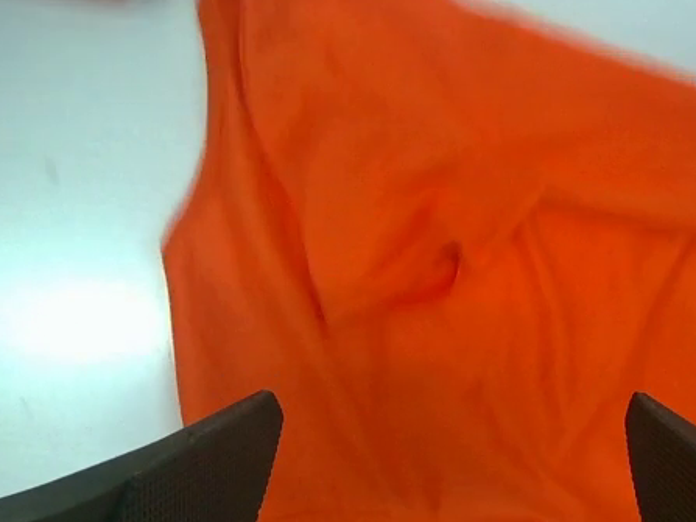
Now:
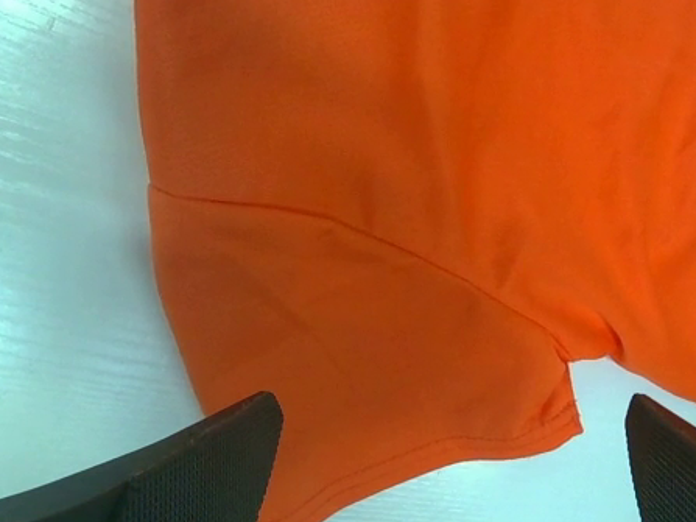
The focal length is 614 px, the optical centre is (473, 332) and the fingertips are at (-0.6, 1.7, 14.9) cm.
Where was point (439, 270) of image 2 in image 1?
[390, 520]
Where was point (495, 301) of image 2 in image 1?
out of view
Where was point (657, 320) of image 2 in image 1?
[573, 496]
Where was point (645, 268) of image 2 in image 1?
[545, 469]
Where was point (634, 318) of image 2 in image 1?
[550, 503]
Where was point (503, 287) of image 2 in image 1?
[439, 517]
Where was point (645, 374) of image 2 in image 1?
out of view
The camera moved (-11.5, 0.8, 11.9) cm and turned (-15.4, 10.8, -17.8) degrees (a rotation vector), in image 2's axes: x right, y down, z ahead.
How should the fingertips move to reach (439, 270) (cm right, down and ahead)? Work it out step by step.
In image 1: (390, 520)
Lens distortion: small
Without the rotation = (390, 520) rotated by (15.4, -10.8, 17.8) degrees = (245, 304)
Parallax in x = 245 - 439 = -194 px
Pixels from centre = 245 - 473 = -228 px
Depth = (focal length × move right - pixels from centre × move ahead) / parallax = (614 × (-11.5) - (-228) × 11.9) / (-194) = (-7061 - (-2713.2)) / (-194) = -4347.8 / (-194) = 22.4 cm
Right of the camera = (x - centre x) × depth / focal length = (439 - 473) × 22.4 / 614 = -1.2 cm
Down from the camera = (y - centre y) × depth / focal length = (270 - 332) × 22.4 / 614 = -2.3 cm
From the fingertips = (right, down, depth) - fingertips = (-1.2, -2.3, 22.4) - (-0.6, 1.7, 14.9) = (-0.6, -4.0, 7.5) cm
Between the fingers? no
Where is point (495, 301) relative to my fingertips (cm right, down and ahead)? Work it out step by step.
In image 1: out of view, so can't triangulate
Depth ≈ 23.8 cm
Right of the camera = (x - centre x) × depth / focal length = (495 - 473) × 23.8 / 614 = 0.9 cm
Down from the camera = (y - centre y) × depth / focal length = (301 - 332) × 23.8 / 614 = -1.2 cm
From the fingertips = (right, down, depth) - fingertips = (0.9, -1.2, 23.8) - (-0.6, 1.7, 14.9) = (1.5, -2.9, 8.9) cm
Between the fingers? no
